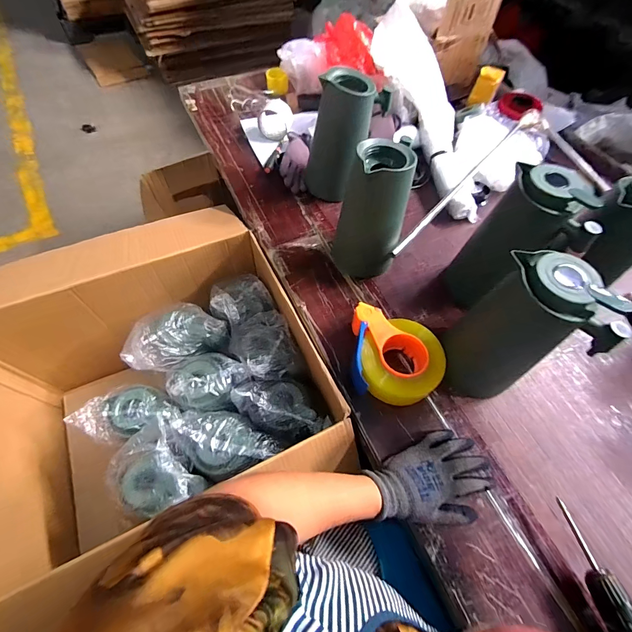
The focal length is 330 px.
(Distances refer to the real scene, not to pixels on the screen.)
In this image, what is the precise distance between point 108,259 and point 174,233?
0.144m

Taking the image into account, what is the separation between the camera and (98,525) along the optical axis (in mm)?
781

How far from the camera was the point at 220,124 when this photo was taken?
0.953 m

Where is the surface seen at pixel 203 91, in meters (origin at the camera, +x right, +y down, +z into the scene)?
(-0.349, -0.701, 1.034)

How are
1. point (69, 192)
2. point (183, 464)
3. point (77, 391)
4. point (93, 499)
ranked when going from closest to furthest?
point (183, 464), point (93, 499), point (77, 391), point (69, 192)

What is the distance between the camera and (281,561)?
0.206 meters

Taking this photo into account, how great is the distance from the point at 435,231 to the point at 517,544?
0.600 meters

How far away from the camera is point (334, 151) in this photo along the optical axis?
0.713m

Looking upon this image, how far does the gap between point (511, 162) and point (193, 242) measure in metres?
0.789

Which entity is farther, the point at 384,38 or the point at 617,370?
the point at 384,38

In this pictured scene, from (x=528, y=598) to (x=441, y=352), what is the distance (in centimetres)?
33.8

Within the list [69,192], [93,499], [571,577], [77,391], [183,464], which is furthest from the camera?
[69,192]

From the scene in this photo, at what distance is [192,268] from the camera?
72.3 centimetres

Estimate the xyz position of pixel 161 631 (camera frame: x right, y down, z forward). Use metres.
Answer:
(-0.063, 0.128, 0.134)

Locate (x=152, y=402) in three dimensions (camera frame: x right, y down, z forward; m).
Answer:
(-0.305, 0.162, 0.618)

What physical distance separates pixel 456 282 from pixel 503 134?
0.502m

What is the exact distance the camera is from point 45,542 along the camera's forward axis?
64.0cm

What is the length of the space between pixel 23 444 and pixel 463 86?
5.157ft

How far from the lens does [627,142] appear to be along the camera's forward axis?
1250mm

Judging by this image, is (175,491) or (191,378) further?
(191,378)

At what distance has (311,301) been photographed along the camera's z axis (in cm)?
65.6

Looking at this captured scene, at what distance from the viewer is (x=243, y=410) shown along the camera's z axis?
0.633 metres

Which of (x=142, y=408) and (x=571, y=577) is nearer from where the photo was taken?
(x=571, y=577)
